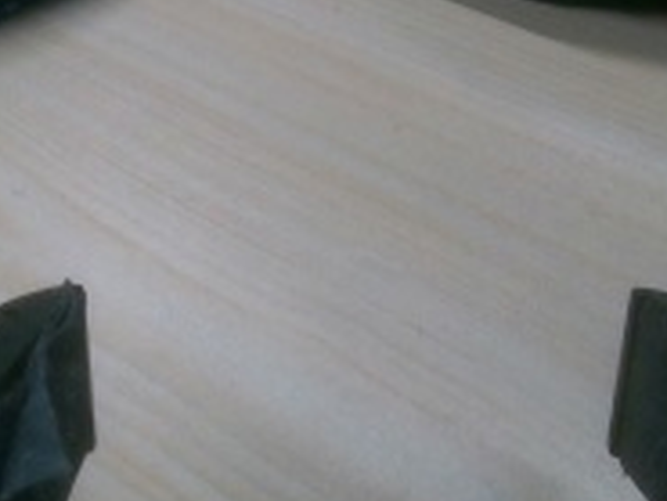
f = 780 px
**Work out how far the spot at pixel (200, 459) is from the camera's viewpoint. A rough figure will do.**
approx. 5 in

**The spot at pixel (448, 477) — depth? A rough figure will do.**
approx. 5 in

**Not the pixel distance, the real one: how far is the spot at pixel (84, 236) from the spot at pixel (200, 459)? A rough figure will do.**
approx. 2 in

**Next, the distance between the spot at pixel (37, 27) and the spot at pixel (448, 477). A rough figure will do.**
approx. 6 in

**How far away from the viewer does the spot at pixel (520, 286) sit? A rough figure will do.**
approx. 6 in

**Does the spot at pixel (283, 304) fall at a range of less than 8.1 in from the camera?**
yes

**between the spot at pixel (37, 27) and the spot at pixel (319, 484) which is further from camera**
the spot at pixel (37, 27)

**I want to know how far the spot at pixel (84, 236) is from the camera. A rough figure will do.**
approx. 6 in

